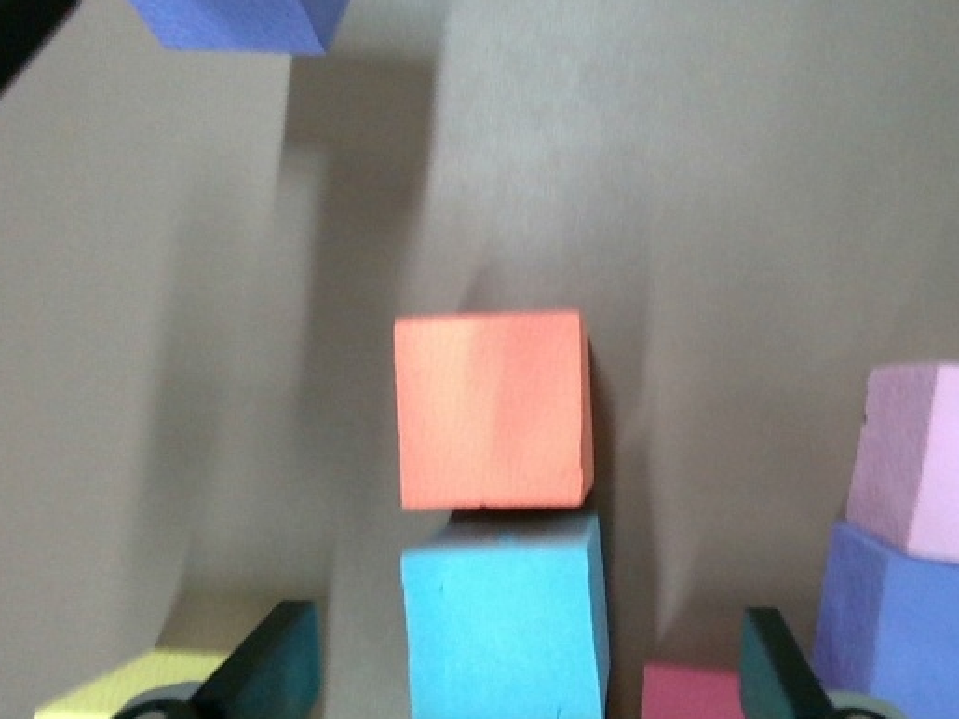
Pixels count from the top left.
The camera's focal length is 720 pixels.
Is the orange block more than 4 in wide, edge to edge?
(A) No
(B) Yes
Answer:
(A)
